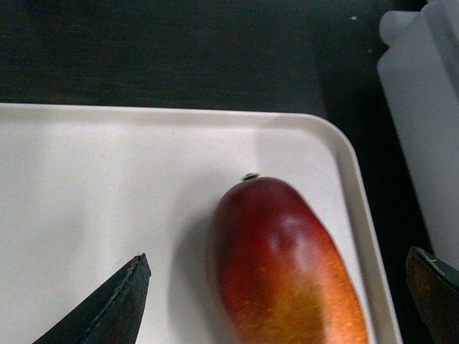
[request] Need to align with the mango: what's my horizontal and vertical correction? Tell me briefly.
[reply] Roughly 0.5 centimeters right and 2.4 centimeters down.
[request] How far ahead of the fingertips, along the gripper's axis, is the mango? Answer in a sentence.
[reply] I'd say 1.5 centimeters.
